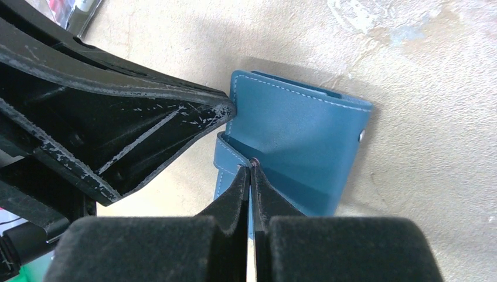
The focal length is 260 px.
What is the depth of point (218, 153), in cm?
16.6
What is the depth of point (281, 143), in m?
0.14
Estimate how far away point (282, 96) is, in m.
0.13
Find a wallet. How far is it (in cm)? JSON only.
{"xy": [295, 127], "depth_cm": 13.3}
